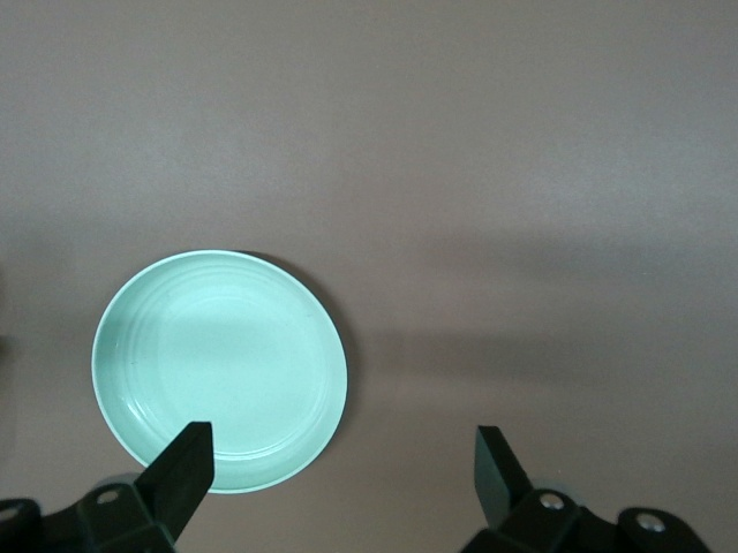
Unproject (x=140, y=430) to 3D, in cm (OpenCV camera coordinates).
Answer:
(-19.1, 12.2, 36.4)

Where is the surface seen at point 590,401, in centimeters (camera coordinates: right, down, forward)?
(18.5, 10.2, 37.7)

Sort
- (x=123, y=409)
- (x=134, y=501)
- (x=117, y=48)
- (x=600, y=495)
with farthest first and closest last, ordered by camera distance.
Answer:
(x=600, y=495) → (x=123, y=409) → (x=117, y=48) → (x=134, y=501)

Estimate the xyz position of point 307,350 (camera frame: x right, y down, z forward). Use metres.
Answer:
(-0.053, 0.056, 0.363)

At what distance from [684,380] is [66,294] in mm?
519

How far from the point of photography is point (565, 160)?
345 mm

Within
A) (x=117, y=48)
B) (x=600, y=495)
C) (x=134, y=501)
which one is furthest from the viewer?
(x=600, y=495)

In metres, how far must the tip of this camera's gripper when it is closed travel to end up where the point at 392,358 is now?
0.207

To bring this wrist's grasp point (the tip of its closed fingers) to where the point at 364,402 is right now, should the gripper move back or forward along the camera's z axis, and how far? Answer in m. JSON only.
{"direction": "forward", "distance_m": 0.212}

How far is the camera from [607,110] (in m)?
0.338

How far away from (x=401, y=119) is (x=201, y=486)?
11.19 inches

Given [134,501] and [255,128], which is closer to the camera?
[134,501]

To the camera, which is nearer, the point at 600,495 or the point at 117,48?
the point at 117,48

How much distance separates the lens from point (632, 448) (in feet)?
1.258

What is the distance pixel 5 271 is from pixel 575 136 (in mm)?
466

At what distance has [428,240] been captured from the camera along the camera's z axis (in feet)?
1.163

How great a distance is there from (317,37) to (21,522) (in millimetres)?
333

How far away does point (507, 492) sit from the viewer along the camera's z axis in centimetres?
11.5

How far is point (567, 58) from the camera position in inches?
13.08

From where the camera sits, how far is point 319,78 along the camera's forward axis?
1.098ft

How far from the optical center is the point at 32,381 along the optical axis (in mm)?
374

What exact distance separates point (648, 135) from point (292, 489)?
1.350 feet

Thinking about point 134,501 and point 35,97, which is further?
point 35,97

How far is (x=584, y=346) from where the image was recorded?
369 millimetres

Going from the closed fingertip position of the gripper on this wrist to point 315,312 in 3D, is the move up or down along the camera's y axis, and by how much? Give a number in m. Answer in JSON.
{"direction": "up", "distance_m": 0.038}

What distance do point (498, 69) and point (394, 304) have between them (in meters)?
0.196

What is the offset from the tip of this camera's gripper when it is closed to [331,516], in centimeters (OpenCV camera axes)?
(-2.6, 14.6, 22.9)
